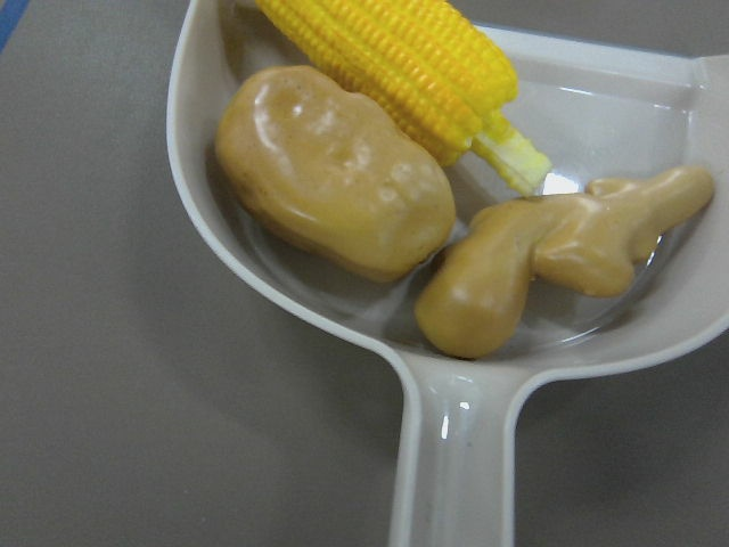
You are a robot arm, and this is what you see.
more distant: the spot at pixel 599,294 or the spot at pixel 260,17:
spot at pixel 260,17
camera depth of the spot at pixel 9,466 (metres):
0.201
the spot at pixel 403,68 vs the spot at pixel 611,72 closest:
spot at pixel 403,68
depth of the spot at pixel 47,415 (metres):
0.205
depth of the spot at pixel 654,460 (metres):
0.212
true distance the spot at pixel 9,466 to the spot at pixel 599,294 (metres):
0.233
